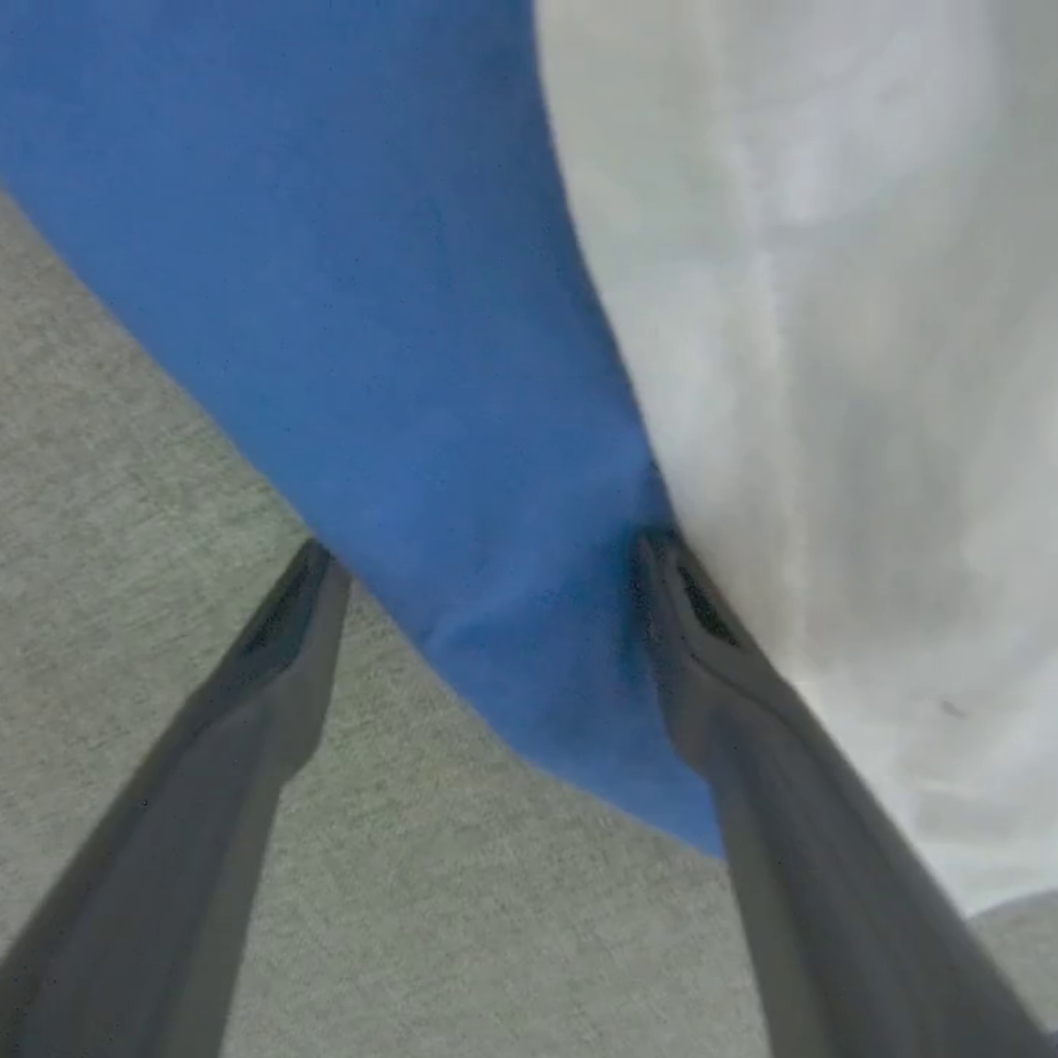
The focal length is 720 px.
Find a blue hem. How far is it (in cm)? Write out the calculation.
Pixel: (469, 440)
Endpoints: (250, 460), (561, 179)
Span in pixels = sqrt((561 - 250)^2 + (460 - 179)^2) = 419 px
True span ≈ 5.4 cm
Distance from the camera = focal length * true span / span in pixels = 720 * 5.4 / 419 = 9.3 cm
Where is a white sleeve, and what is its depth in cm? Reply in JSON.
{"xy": [998, 440], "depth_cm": 8.8}
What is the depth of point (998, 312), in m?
0.085
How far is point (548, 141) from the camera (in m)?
0.083
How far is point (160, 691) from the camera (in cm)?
11.3
